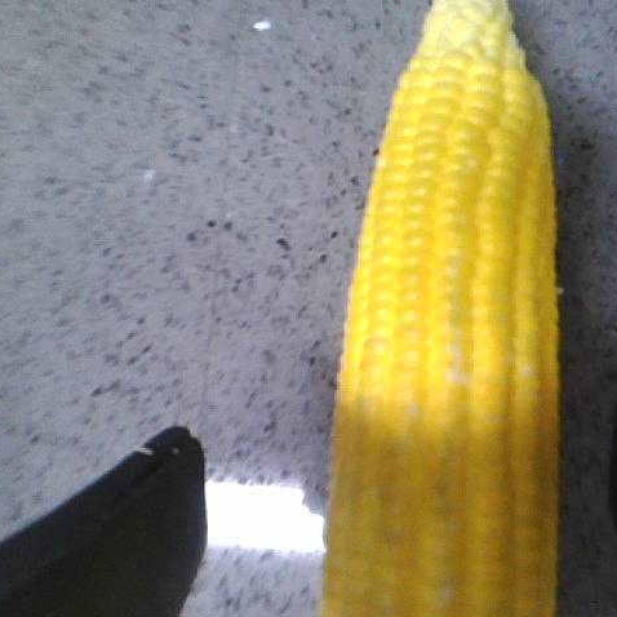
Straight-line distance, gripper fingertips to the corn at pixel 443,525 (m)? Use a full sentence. The Euclidean distance from the gripper fingertips to the corn at pixel 443,525 is 0.011 m.
